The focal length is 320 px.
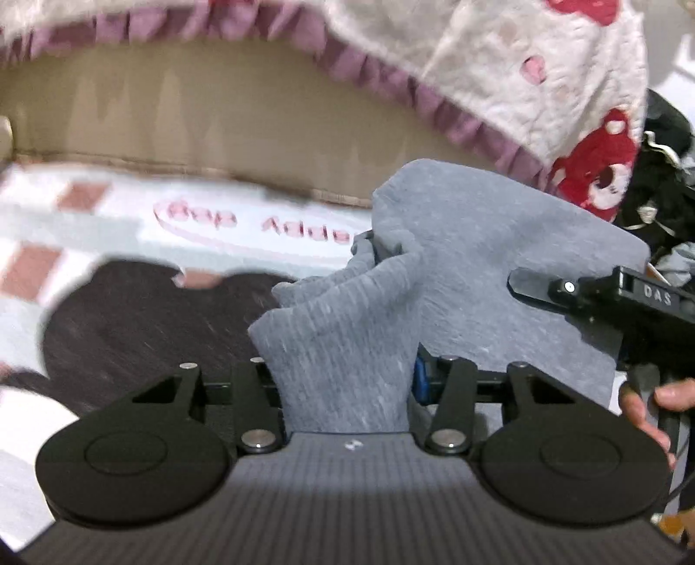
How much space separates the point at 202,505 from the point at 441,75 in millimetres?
460

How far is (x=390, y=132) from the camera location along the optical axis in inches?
16.56

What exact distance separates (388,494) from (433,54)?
0.447 metres

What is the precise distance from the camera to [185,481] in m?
0.044

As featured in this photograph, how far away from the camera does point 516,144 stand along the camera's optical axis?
0.398 meters

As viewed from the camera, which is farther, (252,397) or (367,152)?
(367,152)

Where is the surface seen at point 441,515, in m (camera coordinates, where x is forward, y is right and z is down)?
(0.041, 0.015, 0.041)

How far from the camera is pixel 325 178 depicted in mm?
458

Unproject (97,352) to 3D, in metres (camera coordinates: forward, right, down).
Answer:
(0.184, -0.193, 0.062)

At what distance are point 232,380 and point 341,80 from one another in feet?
1.274

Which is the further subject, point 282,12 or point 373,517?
point 282,12

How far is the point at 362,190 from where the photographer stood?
0.478 metres

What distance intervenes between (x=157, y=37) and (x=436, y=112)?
38.4 cm

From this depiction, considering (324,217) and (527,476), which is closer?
(527,476)

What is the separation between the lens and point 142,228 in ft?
0.999

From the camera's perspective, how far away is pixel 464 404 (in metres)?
0.074

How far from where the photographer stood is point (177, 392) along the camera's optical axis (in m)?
0.073
